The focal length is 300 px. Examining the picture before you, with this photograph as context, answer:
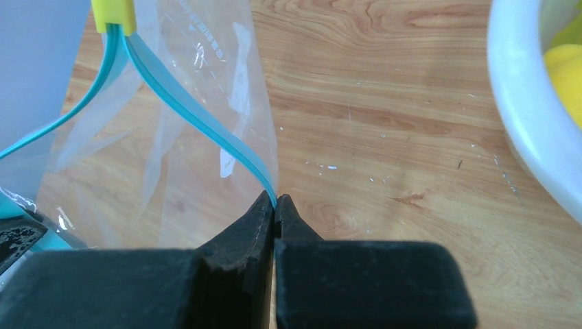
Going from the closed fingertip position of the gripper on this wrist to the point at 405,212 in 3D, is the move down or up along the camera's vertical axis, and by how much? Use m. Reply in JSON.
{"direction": "down", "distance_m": 0.023}

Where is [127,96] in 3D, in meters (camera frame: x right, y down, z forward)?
(-0.238, -0.098, 0.435)

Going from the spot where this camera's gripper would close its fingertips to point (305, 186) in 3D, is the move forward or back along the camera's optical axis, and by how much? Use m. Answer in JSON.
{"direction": "forward", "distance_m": 0.139}

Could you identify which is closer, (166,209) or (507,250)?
(507,250)

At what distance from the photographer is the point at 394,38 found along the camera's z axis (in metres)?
0.267

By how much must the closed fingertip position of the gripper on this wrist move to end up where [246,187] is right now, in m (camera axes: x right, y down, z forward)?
(-0.040, 0.009, 0.170)

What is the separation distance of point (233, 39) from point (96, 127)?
0.290 metres

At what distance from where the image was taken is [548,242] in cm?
20.0

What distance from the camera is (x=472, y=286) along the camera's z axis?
216mm

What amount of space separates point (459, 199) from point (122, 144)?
429 millimetres

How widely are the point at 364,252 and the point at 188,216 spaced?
0.347 metres

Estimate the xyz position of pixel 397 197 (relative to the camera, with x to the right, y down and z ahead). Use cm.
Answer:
(9.3, 3.0, 24.8)

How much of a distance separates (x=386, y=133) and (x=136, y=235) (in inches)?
13.31

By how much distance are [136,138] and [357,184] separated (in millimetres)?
320

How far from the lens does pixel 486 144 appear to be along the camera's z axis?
0.224 m

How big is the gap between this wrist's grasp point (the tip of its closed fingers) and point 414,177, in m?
0.146

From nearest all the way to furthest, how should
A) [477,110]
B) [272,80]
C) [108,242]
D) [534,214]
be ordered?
[534,214], [477,110], [272,80], [108,242]

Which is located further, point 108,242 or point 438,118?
point 108,242

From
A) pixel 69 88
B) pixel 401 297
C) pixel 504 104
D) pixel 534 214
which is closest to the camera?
pixel 401 297

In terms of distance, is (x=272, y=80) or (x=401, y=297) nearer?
(x=401, y=297)

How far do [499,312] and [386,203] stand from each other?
0.107 meters

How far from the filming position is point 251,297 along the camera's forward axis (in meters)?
0.067

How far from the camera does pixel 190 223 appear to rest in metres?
0.349

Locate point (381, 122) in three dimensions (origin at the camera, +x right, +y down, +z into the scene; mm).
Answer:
(83, -36, 262)

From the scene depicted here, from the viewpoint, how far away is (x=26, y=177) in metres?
0.535

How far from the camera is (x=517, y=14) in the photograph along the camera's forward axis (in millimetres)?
102

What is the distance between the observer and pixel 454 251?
224 millimetres
